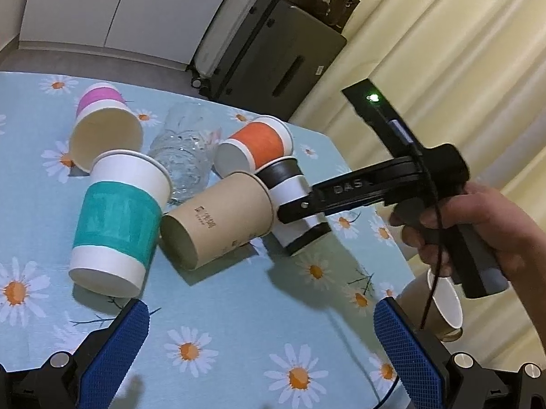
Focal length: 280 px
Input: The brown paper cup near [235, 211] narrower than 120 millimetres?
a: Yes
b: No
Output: a: Yes
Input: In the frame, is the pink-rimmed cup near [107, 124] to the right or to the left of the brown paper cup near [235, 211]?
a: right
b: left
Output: b: left
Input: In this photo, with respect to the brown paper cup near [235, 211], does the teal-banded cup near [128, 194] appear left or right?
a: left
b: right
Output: a: left
